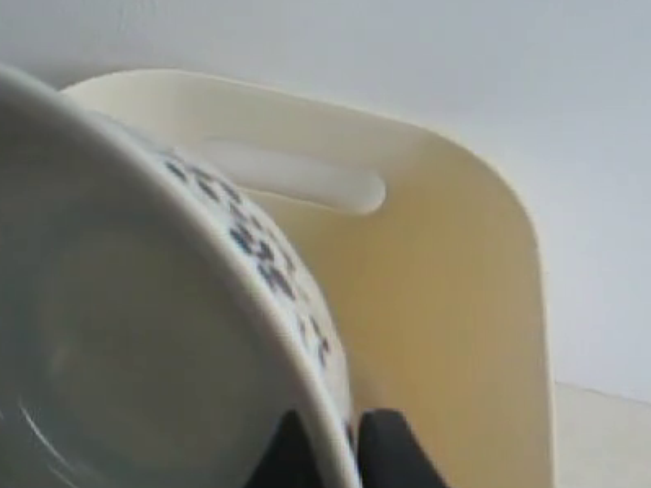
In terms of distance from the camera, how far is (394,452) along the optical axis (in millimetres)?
101

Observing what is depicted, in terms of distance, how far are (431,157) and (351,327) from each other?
10.0 cm

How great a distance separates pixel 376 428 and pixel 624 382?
31.6 centimetres

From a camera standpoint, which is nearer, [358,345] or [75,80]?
[75,80]

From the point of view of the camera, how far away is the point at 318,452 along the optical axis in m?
0.099

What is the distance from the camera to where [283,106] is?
28.7 cm

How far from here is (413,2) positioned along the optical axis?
9.70 inches

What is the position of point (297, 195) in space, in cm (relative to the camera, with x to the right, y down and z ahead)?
(-1.1, -2.0, 32.2)

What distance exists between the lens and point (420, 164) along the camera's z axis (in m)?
0.292

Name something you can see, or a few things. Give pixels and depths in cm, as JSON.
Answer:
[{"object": "bowl", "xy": [31, 408], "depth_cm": 16.5}]

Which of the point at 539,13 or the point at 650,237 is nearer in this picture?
the point at 539,13

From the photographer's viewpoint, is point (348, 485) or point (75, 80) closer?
point (348, 485)

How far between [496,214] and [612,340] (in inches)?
4.94

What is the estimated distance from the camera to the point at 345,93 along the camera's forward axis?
0.920 ft

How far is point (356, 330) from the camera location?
355mm

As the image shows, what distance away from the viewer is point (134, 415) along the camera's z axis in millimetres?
163

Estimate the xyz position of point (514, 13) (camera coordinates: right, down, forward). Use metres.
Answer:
(0.057, -0.069, 0.243)
